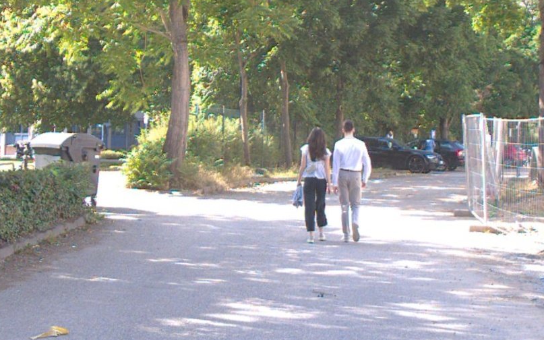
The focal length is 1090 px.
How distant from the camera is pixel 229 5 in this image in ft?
105

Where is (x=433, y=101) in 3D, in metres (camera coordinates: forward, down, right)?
(59.24, -3.52, 8.57)

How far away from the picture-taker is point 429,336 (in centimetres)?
907

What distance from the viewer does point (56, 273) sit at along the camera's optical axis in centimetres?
1143

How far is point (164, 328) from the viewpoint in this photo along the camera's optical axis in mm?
8728

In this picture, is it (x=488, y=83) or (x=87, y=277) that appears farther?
(x=488, y=83)

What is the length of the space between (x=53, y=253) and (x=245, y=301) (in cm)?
363

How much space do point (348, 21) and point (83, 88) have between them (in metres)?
10.6

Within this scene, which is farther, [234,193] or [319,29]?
[319,29]

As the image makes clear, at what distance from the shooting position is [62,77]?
41160mm

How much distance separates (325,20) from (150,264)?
19813 mm

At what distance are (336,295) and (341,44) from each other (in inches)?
1122

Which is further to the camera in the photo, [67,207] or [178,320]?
[67,207]

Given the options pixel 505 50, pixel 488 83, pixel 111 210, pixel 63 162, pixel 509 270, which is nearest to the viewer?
pixel 509 270

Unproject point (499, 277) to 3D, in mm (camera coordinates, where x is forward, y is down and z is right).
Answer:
(13228, 1194, 2660)

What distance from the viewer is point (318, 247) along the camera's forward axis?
15.6 m

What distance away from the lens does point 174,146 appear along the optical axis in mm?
27129

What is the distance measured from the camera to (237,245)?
50.0 feet

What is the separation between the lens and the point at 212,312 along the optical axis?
31.3 ft

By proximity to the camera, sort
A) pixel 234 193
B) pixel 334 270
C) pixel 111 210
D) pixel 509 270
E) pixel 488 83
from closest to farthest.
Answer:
pixel 334 270 → pixel 509 270 → pixel 111 210 → pixel 234 193 → pixel 488 83

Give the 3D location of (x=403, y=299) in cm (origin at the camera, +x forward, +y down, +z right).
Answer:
(1108, 122, 129)

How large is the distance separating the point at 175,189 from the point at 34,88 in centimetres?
1607

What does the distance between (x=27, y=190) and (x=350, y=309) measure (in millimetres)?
5323
